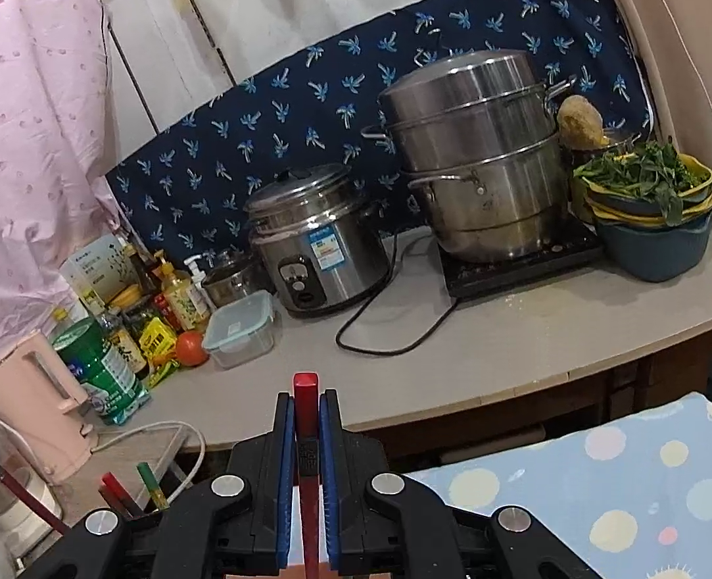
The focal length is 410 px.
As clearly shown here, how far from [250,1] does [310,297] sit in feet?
2.67

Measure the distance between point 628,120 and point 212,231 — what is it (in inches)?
43.87

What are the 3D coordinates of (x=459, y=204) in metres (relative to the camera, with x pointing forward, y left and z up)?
(0.601, -0.160, 0.129)

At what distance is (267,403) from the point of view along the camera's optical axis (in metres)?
0.61

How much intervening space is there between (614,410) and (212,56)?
49.50 inches

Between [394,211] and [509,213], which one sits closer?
[509,213]

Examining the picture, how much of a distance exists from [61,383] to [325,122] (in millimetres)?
781

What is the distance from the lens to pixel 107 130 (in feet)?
3.32

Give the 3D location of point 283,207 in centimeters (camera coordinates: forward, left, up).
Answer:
(73.0, 13.2, 15.1)

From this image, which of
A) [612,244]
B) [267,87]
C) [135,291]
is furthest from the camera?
[135,291]

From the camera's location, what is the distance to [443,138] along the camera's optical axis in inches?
22.09

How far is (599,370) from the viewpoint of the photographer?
431 millimetres

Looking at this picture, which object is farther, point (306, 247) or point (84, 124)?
point (84, 124)

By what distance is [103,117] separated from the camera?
38.08 inches

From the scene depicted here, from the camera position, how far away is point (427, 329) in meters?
0.64

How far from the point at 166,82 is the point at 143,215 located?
0.41m

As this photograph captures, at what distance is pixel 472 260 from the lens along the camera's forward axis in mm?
667

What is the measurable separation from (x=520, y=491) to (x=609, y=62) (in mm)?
856

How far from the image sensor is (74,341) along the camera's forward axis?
0.63 meters

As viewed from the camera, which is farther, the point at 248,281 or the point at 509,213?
the point at 248,281

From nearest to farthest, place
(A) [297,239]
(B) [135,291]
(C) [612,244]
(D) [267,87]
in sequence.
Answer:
(C) [612,244]
(A) [297,239]
(D) [267,87]
(B) [135,291]

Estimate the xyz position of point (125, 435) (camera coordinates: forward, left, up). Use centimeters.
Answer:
(59.1, 39.5, -25.3)

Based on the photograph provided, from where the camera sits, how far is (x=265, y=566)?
58 millimetres
